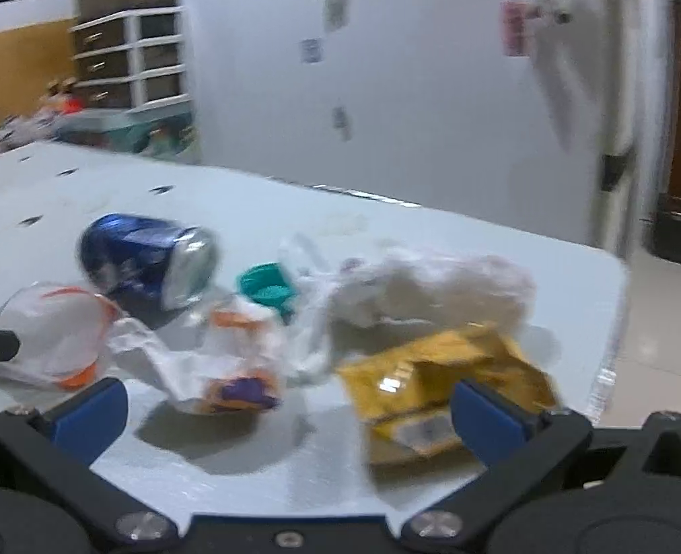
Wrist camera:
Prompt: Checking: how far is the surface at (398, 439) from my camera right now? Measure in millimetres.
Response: About 201 millimetres

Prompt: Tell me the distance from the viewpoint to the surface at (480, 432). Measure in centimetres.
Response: About 12 centimetres

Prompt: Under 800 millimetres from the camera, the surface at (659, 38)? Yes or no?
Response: No

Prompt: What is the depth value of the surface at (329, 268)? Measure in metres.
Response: About 0.38 metres

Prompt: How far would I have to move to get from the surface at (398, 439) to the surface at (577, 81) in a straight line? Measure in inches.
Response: About 33 inches

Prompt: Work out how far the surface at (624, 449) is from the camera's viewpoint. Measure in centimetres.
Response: About 8 centimetres

